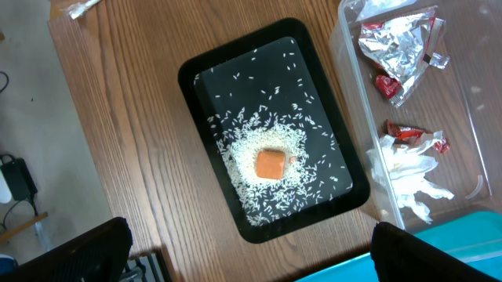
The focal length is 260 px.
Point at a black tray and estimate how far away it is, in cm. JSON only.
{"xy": [290, 28], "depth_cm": 36.6}
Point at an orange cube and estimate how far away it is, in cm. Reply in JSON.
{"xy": [271, 160], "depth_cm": 35.6}
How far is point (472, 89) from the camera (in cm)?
35.6
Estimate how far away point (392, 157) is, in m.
0.33
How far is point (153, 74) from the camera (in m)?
0.39
